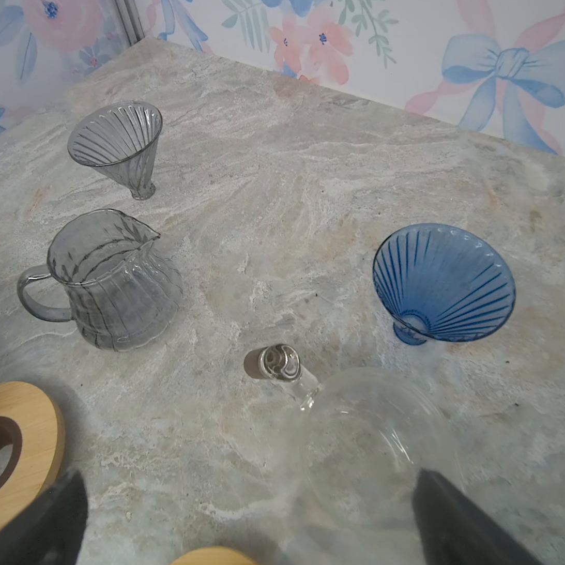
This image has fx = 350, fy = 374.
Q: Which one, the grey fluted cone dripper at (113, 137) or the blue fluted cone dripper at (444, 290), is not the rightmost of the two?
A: the grey fluted cone dripper
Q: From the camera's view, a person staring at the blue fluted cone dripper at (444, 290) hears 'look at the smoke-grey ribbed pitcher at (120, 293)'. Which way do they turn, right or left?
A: left
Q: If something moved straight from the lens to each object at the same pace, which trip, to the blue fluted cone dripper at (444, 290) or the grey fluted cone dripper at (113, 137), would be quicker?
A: the blue fluted cone dripper
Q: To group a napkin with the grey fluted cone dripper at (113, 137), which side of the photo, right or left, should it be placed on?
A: left
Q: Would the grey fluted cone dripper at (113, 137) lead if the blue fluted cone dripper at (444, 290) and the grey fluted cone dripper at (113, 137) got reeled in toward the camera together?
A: no
